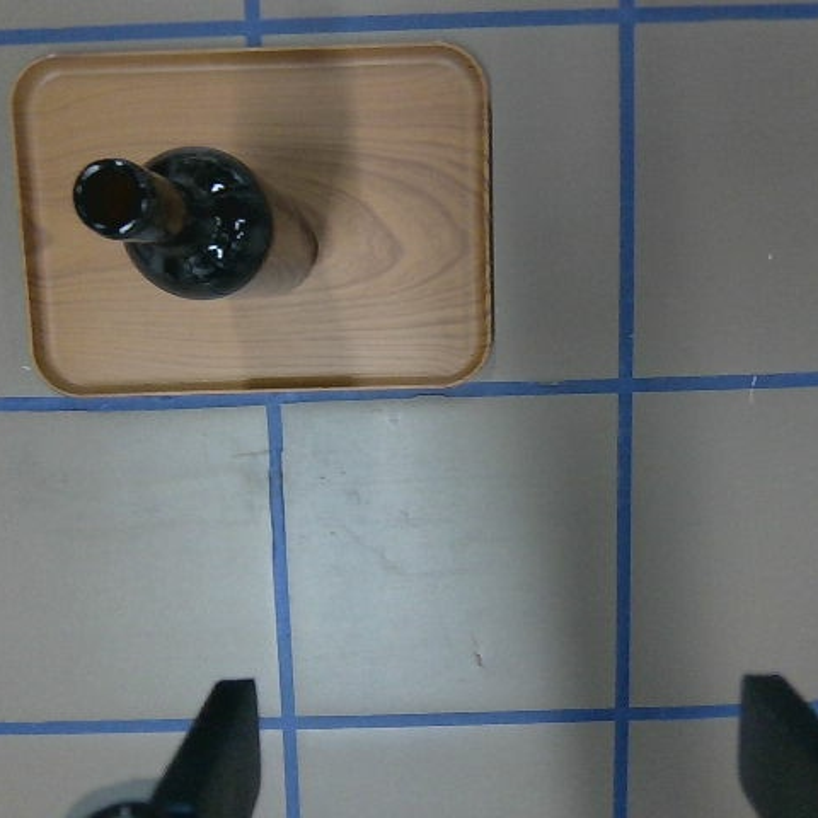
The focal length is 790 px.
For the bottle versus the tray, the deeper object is the tray.
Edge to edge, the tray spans 22.0 centimetres.
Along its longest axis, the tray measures 31.0 centimetres.
